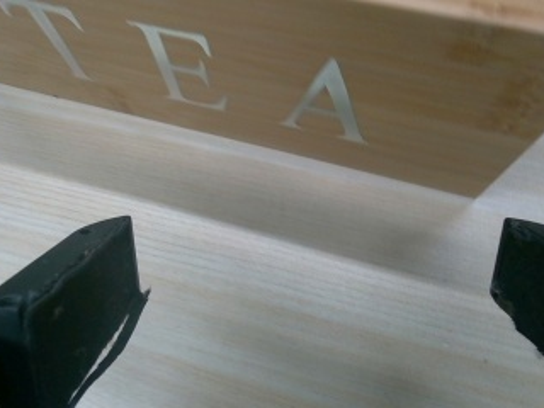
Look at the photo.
Report the depth value at the TEA lettering @ x=179, y=70. Use cm.
13.1 centimeters
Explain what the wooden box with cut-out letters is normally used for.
It is normally used for storing tea, such as tea bags.
Distance of point x=68, y=303 from the lens in cm?
6.2 centimeters
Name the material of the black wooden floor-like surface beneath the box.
The surface is pale, not black; it looks like wood.
Can you tell how far point x=396, y=143 is from the camera in cm?
12.9 centimeters
Compute the depth of point x=102, y=101 in camera coordinates. Use cm.
16.6 centimeters
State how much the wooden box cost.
Can't tell from the photo.
